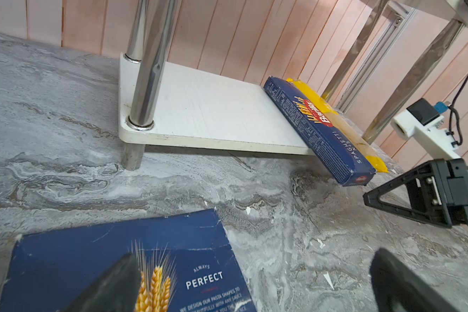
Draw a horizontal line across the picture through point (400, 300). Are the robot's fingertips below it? no
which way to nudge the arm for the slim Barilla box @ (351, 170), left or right right
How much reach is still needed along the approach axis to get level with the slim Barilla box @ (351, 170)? 214 millimeters
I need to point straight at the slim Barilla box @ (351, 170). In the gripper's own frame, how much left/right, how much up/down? right by 138 millimeters; down by 118 millimeters
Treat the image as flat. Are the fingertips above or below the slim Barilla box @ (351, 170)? below
